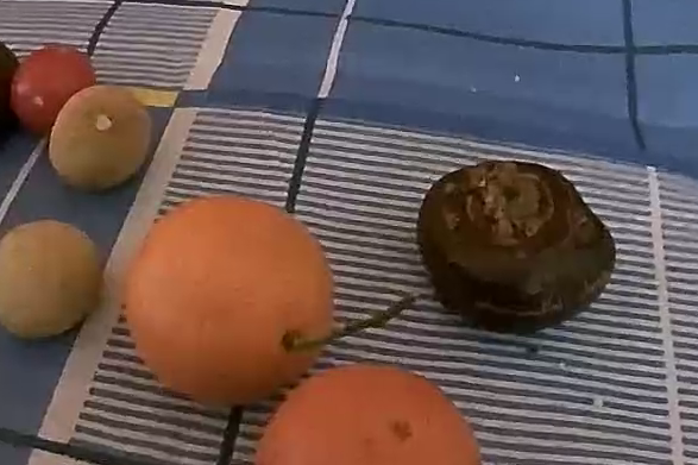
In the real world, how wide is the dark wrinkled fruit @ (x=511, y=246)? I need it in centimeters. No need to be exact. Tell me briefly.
Edge to edge, the dark wrinkled fruit @ (x=511, y=246) spans 4 centimeters.
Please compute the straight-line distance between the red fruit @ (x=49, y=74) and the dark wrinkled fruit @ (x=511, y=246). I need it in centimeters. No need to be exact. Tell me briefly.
The straight-line distance between the red fruit @ (x=49, y=74) and the dark wrinkled fruit @ (x=511, y=246) is 13 centimeters.
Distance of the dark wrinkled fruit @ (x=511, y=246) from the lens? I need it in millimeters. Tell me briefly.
The camera is separated from the dark wrinkled fruit @ (x=511, y=246) by 150 millimeters.
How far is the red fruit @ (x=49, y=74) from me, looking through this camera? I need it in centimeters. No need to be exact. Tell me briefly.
The red fruit @ (x=49, y=74) sits 18 centimeters from the camera.
